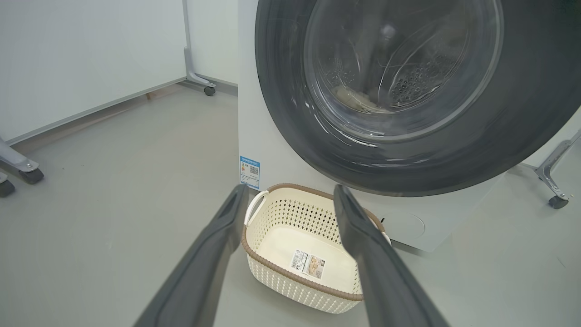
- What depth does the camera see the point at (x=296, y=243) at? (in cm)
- 59.4 cm
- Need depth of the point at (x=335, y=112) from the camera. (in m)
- 0.487 m
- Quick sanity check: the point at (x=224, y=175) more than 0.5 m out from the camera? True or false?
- true
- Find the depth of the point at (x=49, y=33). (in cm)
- 69.5 cm
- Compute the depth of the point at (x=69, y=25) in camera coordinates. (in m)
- 0.731 m
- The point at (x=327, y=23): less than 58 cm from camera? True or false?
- true
